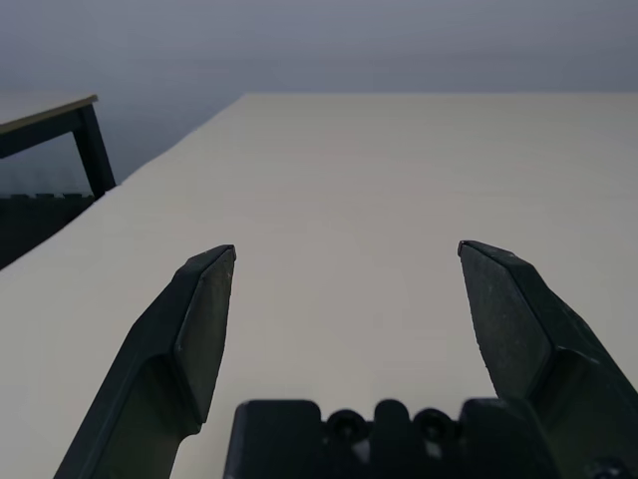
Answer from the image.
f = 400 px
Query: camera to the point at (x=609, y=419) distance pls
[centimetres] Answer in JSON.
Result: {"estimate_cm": 6.8}
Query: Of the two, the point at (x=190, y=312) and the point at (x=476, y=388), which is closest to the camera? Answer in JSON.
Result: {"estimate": "point at (x=190, y=312)"}
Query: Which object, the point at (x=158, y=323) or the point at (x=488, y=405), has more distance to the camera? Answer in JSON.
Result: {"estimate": "point at (x=158, y=323)"}
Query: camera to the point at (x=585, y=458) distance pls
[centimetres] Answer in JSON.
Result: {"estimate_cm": 7.1}
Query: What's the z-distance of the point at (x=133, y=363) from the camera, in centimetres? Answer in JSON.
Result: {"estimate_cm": 7.3}
